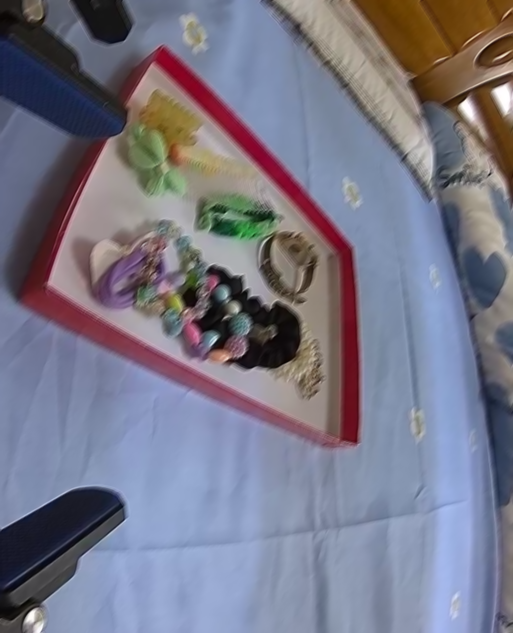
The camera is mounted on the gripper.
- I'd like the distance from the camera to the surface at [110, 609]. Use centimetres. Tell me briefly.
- The surface at [110, 609] sits about 16.3 cm away.
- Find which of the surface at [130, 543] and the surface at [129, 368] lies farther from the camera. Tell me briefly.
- The surface at [129, 368], by depth.
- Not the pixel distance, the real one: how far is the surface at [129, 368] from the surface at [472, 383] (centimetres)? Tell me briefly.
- It comes to 79.8 cm.
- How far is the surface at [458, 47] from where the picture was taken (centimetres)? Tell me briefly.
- The surface at [458, 47] sits about 93.5 cm away.
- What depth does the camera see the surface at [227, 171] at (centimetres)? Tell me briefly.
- The camera is 31.5 cm from the surface at [227, 171].
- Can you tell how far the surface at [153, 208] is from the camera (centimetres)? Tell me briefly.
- 25.7 cm or so.
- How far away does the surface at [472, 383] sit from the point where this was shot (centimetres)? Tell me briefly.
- The camera is 80.9 cm from the surface at [472, 383].
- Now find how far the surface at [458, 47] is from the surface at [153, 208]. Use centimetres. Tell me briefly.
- The distance is about 116.7 cm.
